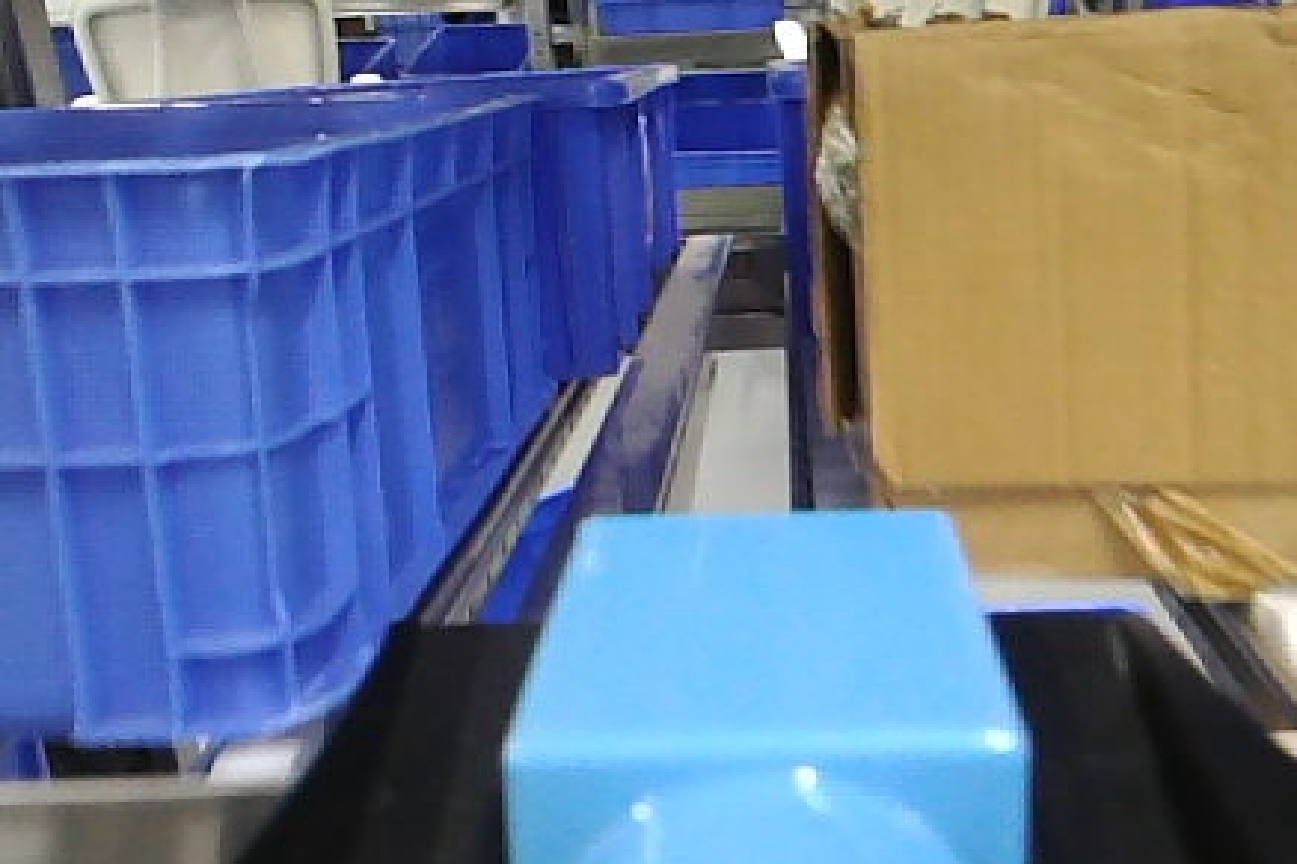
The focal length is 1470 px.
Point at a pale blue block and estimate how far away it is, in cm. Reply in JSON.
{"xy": [770, 791], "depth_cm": 8.4}
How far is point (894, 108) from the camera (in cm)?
46.3
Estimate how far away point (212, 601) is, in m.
0.385
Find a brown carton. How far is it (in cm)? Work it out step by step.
Position in the image: (1265, 241)
Edges: (1259, 10), (1259, 589)
Apparent size = 589 - 10 = 579 px
Actual size ~ 18.3 cm
Depth = focal length * actual size / apparent size = 1470 * 18.3 / 579 = 46.5 cm
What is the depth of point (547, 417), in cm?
75.2
